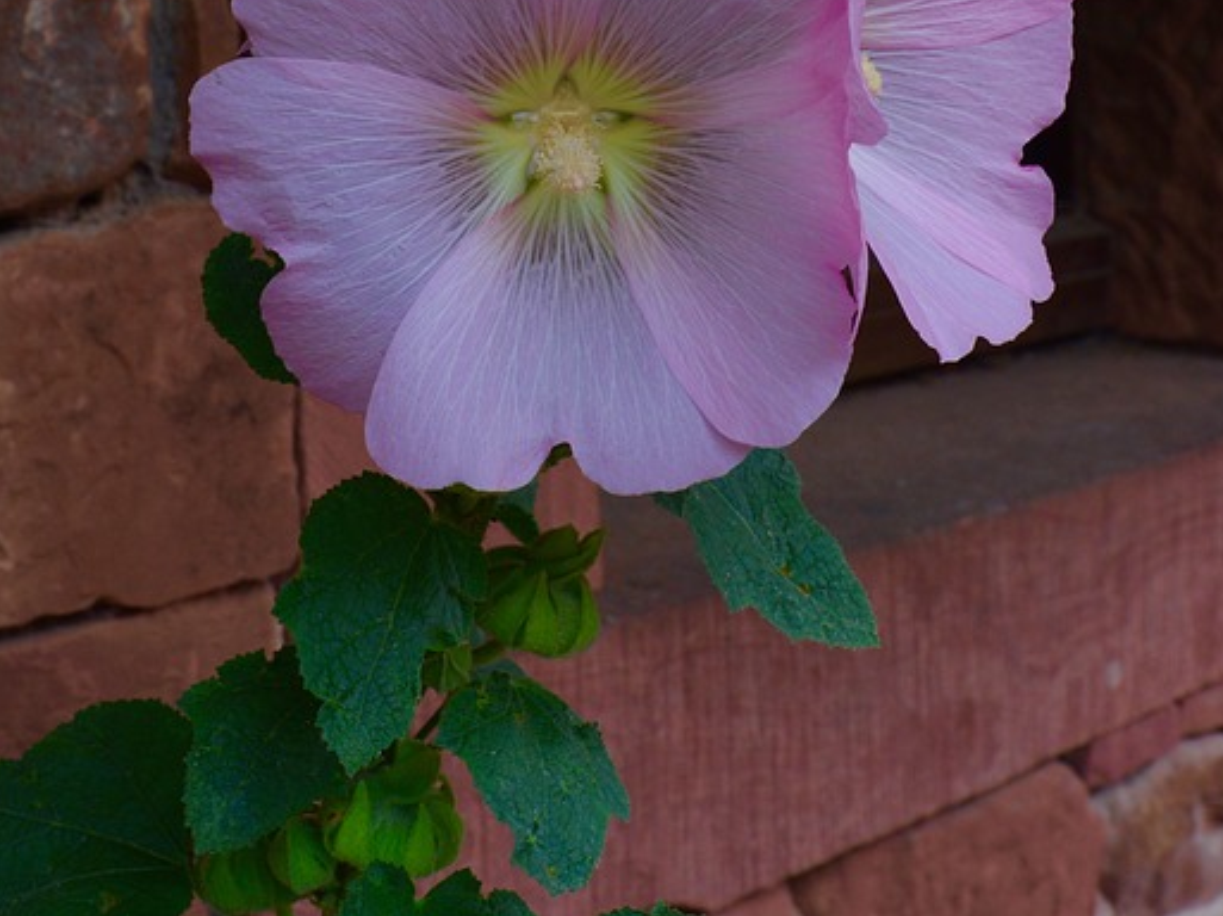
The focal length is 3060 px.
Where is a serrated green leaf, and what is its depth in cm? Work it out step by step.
Position in the image: (375, 607)
Edge pixels: (349, 769), (396, 483)
Size in pixels = √((396 − 349)² + (769 − 483)²) = 290 px
Real size ≈ 5.0 cm
Distance = focal length × real size / size in pixels = 3060 × 5.0 / 290 = 52.8 cm
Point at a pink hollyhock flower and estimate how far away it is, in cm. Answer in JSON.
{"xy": [547, 156], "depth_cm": 50.5}
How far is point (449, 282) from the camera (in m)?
0.494
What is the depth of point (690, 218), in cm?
50.3
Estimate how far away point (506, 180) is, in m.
0.509
